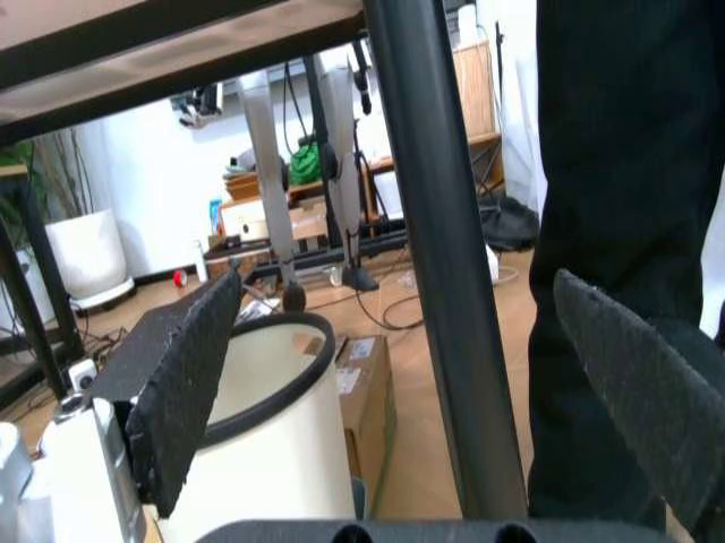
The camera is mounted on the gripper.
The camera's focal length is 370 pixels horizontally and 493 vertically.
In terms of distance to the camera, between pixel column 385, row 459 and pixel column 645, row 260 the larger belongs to pixel column 385, row 459.
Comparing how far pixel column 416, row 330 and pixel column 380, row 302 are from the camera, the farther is pixel column 380, row 302.
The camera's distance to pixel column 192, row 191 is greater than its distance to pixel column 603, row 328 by 2.68 m.
